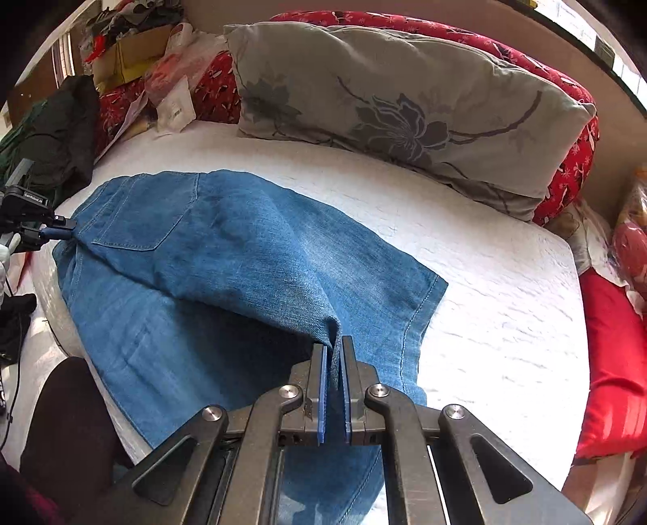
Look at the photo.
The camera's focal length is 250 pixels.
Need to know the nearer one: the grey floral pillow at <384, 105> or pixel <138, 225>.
pixel <138, 225>
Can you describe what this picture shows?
A gripper is pinching a piece of blue denim clothing on a white surface, with a grey floral pillow behind it and red fabric items around.
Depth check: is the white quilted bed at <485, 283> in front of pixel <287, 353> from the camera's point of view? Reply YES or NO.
NO
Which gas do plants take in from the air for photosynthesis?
Plants take in carbon dioxide for photosynthesis.
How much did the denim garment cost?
The photo can't show what the denim garment cost, so I can't tell.
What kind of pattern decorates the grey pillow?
A dark flower with curling stems
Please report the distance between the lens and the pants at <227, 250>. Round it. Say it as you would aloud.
nineteen centimetres
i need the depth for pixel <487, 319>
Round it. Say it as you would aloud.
twenty-three centimetres
